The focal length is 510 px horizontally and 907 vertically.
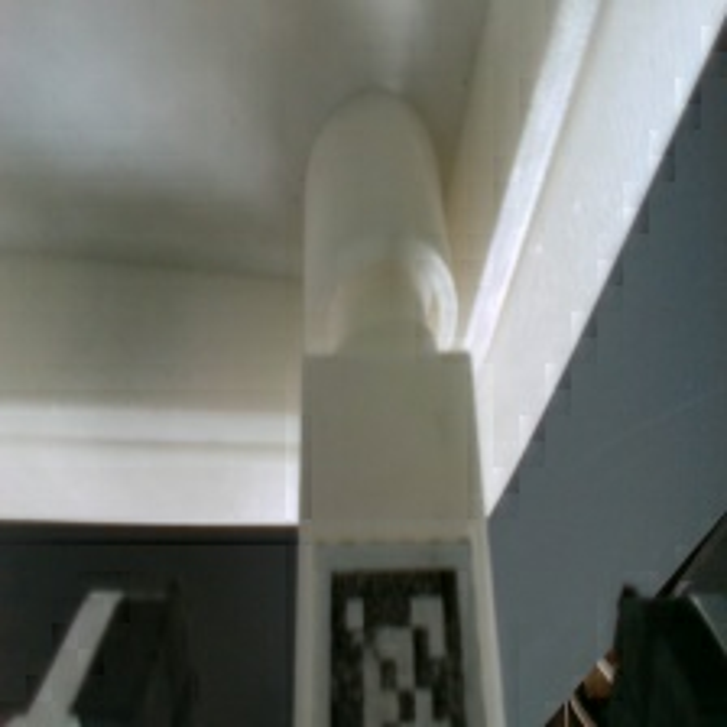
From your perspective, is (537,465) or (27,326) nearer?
(27,326)

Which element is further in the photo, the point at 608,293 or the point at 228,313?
the point at 608,293

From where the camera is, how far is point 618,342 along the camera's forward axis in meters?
0.169

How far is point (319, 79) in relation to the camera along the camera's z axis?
11.3 centimetres

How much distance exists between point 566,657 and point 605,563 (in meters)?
0.071

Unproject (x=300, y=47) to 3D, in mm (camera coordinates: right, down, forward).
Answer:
(-15, -37, 109)

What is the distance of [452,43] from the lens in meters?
0.113

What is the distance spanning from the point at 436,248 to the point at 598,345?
9.1 cm

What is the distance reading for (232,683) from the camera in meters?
0.267

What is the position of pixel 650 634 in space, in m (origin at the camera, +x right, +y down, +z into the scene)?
(0.041, 0.023, 0.076)

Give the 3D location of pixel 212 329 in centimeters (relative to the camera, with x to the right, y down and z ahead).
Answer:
(-3.9, -0.4, 12.7)

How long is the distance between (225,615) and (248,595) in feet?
0.047

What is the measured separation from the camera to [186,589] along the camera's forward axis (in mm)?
216

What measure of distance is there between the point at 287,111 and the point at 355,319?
3.6cm

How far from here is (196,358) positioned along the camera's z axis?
0.123 m

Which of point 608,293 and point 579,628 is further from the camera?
point 579,628

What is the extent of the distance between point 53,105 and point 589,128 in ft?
0.353

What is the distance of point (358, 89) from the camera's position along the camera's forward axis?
11.5 centimetres

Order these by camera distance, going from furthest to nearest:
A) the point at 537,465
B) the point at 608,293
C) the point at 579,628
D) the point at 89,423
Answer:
1. the point at 579,628
2. the point at 537,465
3. the point at 608,293
4. the point at 89,423

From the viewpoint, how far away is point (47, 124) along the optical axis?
0.364ft

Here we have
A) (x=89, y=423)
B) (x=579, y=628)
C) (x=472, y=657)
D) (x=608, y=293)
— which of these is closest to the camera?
(x=472, y=657)

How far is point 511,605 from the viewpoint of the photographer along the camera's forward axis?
0.258 metres

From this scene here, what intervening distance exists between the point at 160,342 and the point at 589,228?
97mm
